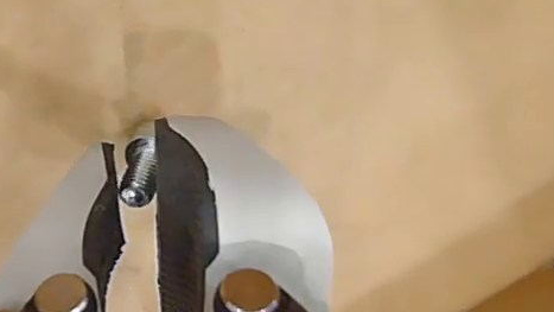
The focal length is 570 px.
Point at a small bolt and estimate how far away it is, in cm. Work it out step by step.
Location: (138, 171)
Endpoints: (136, 208), (139, 137)
Apparent size = sqrt((139 - 136)^2 + (208 - 137)^2) = 71 px
Real size ≈ 1.7 cm
Distance from the camera = focal length * real size / apparent size = 570 * 1.7 / 71 = 13.6 cm
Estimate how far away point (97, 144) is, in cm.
12.8
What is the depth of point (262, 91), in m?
0.136
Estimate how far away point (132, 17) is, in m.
0.120
